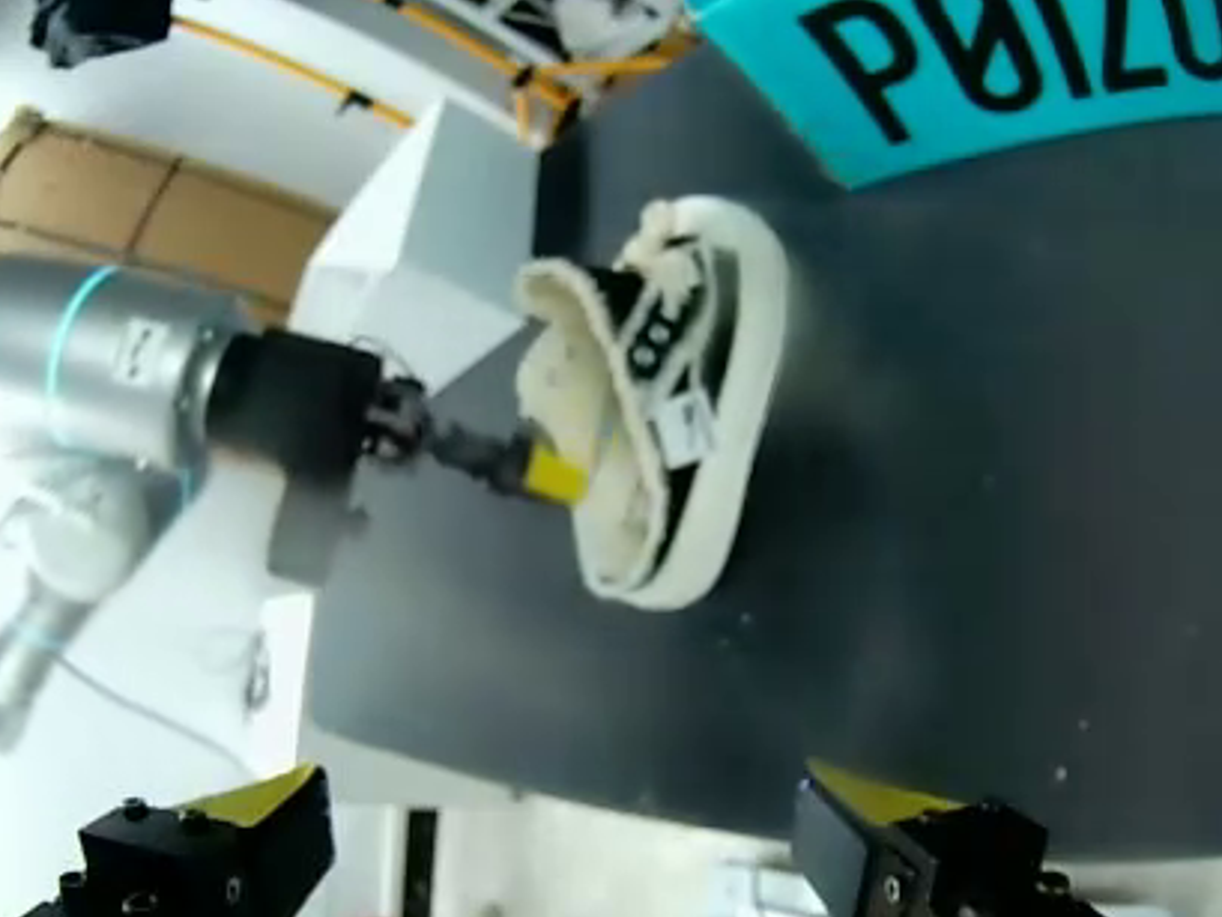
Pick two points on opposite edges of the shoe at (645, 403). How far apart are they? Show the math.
Actual span ≈ 13.8 cm
Edges: (521, 403), (766, 403)
Span in pixels = 766 - 521 = 245 px
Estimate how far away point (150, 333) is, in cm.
22.9
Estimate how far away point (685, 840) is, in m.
1.154
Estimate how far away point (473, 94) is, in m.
1.826
